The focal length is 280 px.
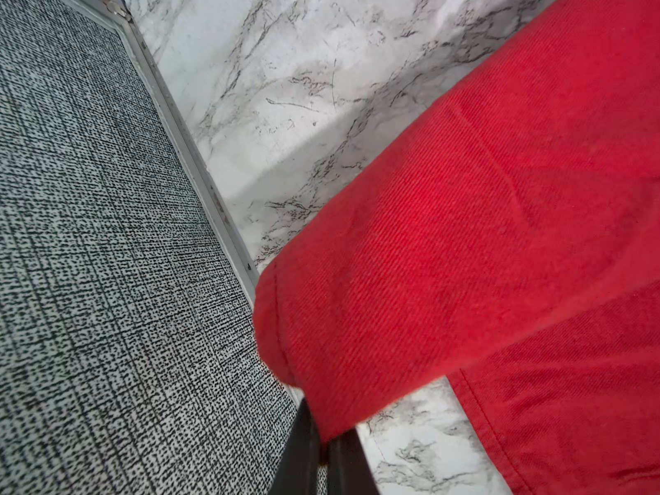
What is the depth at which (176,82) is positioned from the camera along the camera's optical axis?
0.282 metres

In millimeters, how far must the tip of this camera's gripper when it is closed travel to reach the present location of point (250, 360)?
225

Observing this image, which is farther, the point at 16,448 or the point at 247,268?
the point at 247,268

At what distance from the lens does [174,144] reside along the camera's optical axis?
344 mm

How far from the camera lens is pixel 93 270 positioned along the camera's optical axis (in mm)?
205

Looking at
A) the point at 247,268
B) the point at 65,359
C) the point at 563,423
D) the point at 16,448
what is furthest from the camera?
the point at 247,268

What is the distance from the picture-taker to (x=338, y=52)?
23.1 cm

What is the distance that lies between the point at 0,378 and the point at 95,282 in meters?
0.074

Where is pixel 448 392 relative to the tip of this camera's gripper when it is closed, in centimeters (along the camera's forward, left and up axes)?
(12.4, -9.6, -5.4)

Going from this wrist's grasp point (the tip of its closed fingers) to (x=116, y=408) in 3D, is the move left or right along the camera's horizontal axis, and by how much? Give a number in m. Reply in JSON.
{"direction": "left", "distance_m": 0.139}

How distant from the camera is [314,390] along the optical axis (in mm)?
88

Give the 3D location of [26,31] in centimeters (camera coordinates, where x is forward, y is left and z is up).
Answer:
(25.1, 28.5, 19.0)

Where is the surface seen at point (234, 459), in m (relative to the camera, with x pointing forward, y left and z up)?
(0.227, 0.081, -0.168)

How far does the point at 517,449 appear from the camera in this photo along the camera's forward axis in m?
0.203

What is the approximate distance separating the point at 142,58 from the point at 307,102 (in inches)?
10.99

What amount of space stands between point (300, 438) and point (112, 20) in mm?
513

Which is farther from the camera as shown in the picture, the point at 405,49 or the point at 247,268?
the point at 247,268

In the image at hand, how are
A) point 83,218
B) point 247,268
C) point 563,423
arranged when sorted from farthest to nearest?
point 247,268 → point 83,218 → point 563,423

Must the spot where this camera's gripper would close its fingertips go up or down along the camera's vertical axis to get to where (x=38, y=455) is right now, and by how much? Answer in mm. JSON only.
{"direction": "down", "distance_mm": 52}

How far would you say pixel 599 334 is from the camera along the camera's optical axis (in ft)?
0.612

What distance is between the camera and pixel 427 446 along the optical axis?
0.225 meters

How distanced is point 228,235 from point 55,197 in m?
0.154

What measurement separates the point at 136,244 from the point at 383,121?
239mm

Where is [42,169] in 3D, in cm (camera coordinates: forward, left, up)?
(20.8, 22.6, 5.7)

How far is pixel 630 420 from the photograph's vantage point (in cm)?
18.4

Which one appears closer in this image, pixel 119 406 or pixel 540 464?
pixel 119 406

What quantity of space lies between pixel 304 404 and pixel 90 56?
0.422 m
